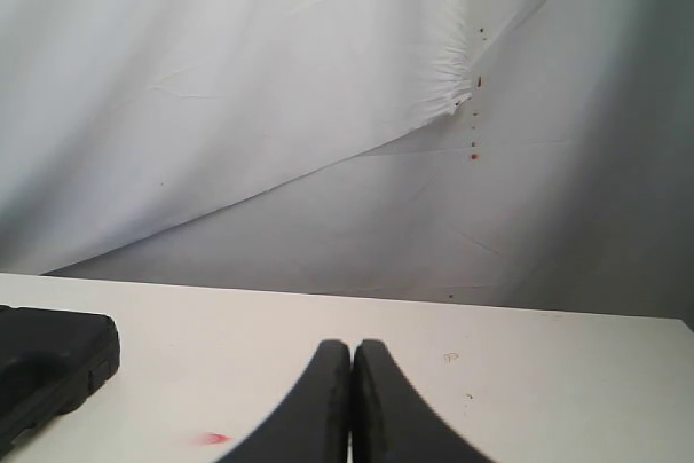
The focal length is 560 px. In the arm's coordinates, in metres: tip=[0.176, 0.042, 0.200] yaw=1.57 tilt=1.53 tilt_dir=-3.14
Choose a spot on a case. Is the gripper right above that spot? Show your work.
Case: pixel (36, 366)
Spot straight below the gripper: below the image
Gap right in the image ≈ -0.250 m
Gap up in the image ≈ 0.304 m
Image right, in the arm's axes = (cos(yaw), sin(yaw)) = (cos(1.57), sin(1.57)) = (0.001, 1.000)
Image up, in the arm's axes = (-sin(yaw), cos(yaw)) = (-1.000, 0.001)
Move = gap right × image right + gap up × image up = -0.250 × (0.001, 1.000) + 0.304 × (-1.000, 0.001) = (-0.304, -0.250) m
Target = tip + move = (0.176, 0.042) + (-0.304, -0.250) = (-0.128, -0.208) m
Length of the move = √((-0.304)² + (-0.250)²) = 0.394 m
Lined up (within 0.02 m)? 0.394 ≥ 0.02, so no
